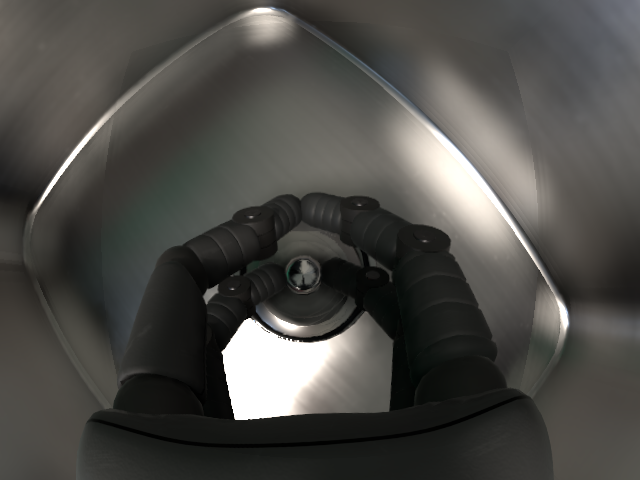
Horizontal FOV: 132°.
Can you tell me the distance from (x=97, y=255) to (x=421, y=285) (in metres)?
0.22

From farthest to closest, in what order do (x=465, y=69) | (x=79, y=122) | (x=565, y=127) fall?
(x=79, y=122) > (x=465, y=69) > (x=565, y=127)

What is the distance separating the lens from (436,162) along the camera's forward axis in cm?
18.5

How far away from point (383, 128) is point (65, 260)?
0.28m

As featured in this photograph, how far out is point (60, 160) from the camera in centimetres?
16.6

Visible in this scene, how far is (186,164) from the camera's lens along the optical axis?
0.18 meters

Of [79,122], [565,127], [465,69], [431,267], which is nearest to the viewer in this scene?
[431,267]

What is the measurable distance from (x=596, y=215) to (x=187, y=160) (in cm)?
27.6

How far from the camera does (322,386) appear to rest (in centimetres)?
16.4

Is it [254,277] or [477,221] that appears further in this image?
[477,221]

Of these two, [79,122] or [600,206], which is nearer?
[600,206]

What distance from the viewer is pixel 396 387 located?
0.262 feet

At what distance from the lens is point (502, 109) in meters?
0.13

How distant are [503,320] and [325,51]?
0.26 m

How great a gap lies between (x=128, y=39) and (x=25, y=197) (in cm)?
16.9

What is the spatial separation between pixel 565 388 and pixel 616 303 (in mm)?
80

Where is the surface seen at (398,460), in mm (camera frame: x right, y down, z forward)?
(9, 26, 25)

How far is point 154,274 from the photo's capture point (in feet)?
0.22

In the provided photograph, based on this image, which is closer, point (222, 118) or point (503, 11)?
point (503, 11)

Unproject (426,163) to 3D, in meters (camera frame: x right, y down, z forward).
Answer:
(0.076, -0.055, 0.184)

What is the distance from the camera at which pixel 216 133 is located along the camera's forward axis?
0.18 metres

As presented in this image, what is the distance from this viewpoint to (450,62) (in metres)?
0.13

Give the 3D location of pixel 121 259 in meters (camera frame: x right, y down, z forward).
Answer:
(-0.145, 0.014, 0.167)
